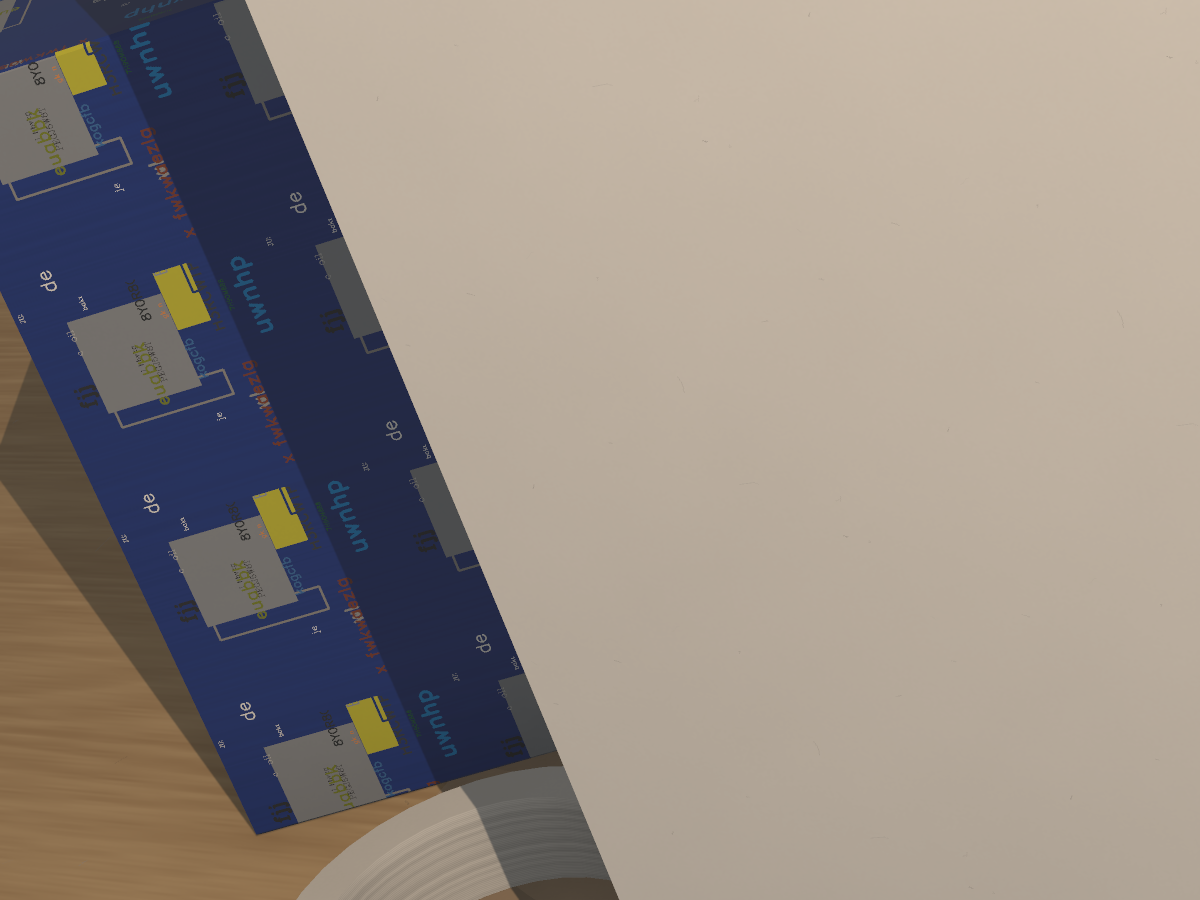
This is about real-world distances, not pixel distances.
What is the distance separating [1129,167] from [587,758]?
0.536 ft

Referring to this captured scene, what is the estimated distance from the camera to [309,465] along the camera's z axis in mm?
819

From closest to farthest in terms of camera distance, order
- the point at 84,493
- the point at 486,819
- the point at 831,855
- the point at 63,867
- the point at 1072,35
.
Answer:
the point at 1072,35 → the point at 831,855 → the point at 486,819 → the point at 63,867 → the point at 84,493

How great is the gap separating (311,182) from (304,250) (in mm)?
17

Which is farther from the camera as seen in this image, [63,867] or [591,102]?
[63,867]

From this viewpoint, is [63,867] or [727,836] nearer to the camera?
[727,836]

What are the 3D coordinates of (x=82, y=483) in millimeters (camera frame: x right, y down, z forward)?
(-166, 11, 1095)

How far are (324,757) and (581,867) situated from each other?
3.46 inches

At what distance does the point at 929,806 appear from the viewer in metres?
0.605

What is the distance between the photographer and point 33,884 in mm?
888

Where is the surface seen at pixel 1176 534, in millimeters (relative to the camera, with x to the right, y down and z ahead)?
(94, 14, 558)

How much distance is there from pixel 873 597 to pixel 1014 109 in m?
0.099

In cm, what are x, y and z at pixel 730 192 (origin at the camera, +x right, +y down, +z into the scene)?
(2.1, -4.1, 54.8)

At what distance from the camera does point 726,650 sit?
599 mm

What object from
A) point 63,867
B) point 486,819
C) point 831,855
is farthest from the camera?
point 63,867

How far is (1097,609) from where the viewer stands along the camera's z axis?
571 mm

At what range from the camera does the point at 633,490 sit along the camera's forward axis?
1.924 feet

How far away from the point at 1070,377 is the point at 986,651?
0.192ft

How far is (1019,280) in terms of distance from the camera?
21.29 inches

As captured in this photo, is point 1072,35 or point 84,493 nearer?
point 1072,35

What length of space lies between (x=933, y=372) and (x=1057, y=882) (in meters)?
0.106

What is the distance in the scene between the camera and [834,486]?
573 mm

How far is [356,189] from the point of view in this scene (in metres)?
0.570
